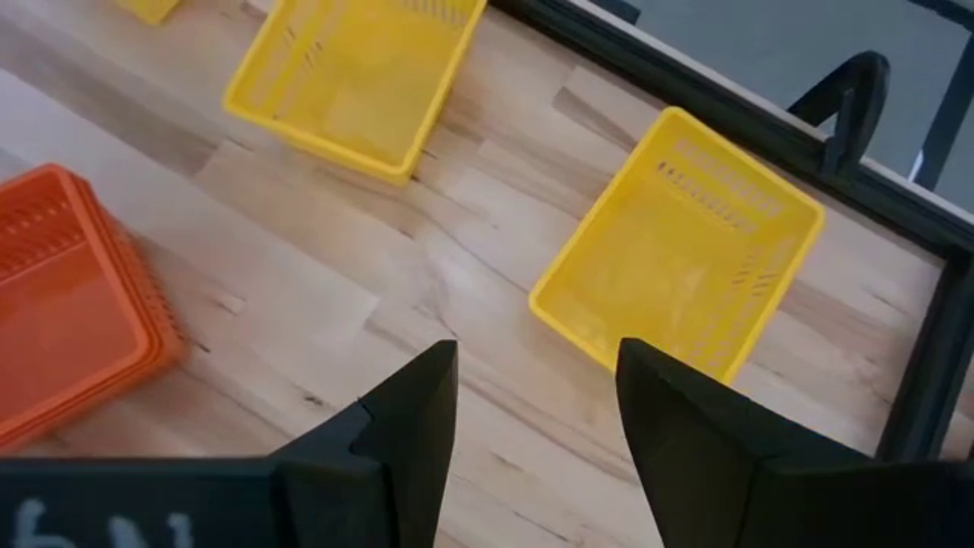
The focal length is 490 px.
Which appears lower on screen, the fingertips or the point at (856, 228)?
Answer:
the fingertips
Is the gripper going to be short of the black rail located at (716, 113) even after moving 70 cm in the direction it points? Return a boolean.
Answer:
false
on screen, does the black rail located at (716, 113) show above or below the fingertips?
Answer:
above
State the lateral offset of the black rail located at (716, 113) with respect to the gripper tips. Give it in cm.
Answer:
right 15.1 cm
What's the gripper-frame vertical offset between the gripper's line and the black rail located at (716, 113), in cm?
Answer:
up 4.2 cm
